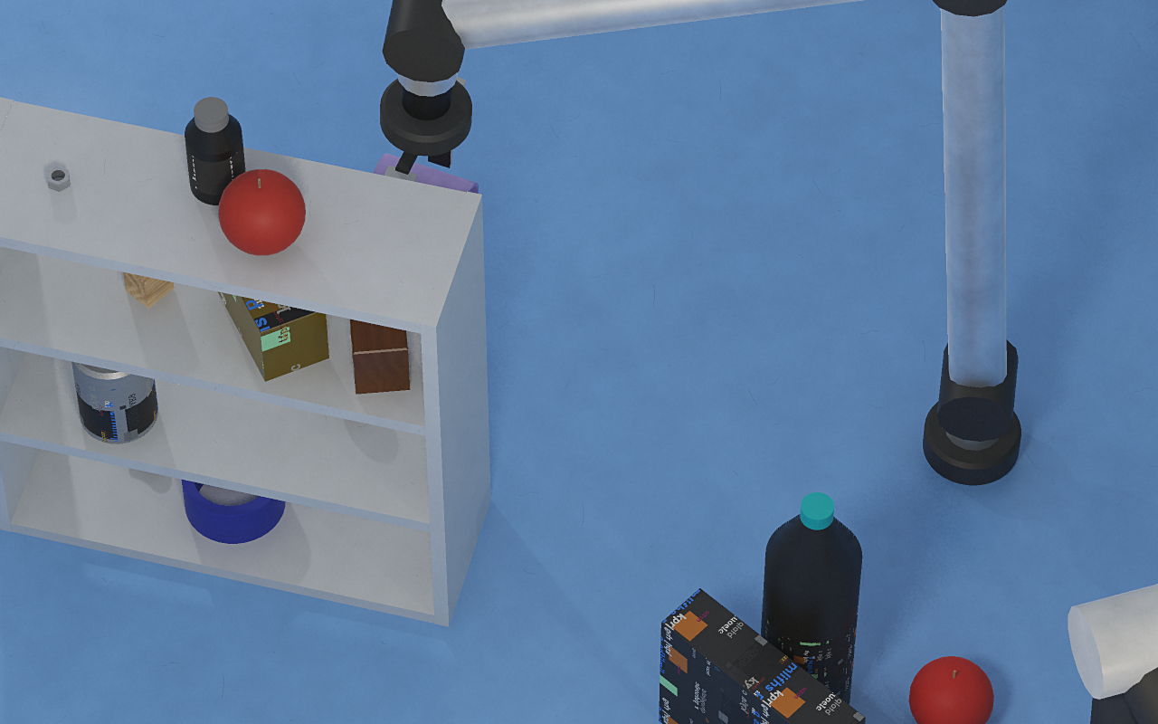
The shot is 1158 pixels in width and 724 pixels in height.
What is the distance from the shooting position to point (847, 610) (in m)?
4.137

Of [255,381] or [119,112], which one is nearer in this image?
[255,381]

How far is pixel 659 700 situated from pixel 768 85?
79.4 centimetres

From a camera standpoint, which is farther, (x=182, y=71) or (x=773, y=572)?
(x=182, y=71)

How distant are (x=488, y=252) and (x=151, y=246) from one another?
26.11 inches

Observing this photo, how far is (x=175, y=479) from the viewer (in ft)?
14.567

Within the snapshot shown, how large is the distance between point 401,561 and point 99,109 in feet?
2.182

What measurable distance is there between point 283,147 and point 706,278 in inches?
18.39

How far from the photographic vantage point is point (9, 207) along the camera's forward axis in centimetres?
405.4

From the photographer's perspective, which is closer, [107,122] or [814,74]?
[107,122]

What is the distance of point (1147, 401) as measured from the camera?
451.3 cm

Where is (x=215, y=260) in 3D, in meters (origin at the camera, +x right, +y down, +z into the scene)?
(-0.321, -0.090, 4.018)

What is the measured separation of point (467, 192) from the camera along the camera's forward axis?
13.330ft

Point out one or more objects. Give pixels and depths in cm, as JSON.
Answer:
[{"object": "nut", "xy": [58, 174], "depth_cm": 407.1}]

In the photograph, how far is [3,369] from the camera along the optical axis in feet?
14.024

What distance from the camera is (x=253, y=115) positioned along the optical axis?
15.531 ft

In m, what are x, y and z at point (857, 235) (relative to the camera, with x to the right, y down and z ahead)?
(0.284, -0.129, 4.638)

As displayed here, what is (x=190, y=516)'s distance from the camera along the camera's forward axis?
173.07 inches
